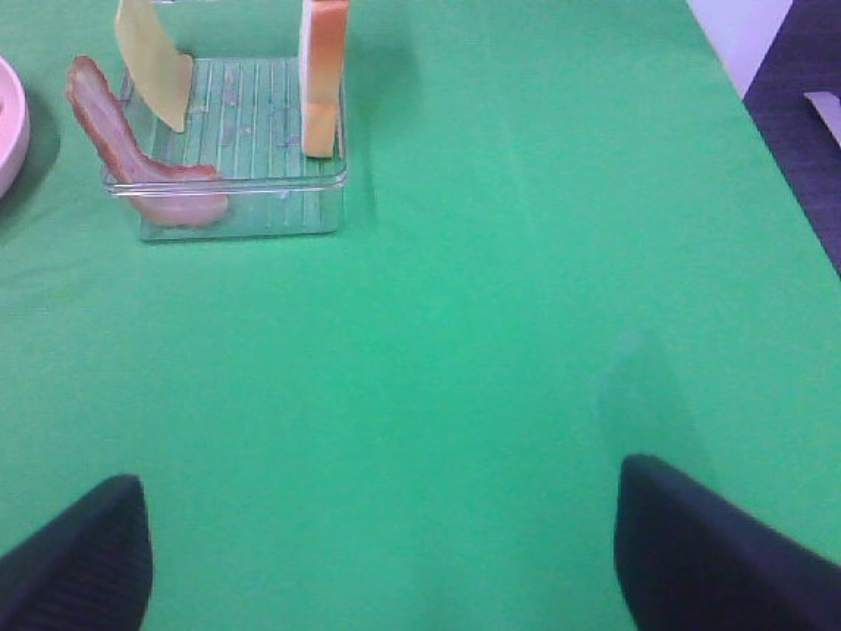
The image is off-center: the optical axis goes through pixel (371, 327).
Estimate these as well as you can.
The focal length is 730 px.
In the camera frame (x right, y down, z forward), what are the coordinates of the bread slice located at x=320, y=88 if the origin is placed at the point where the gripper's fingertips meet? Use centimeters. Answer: (-2.9, -16.8, 30.5)
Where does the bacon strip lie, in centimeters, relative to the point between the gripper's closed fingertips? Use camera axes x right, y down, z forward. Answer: (-14.4, -14.5, 27.1)
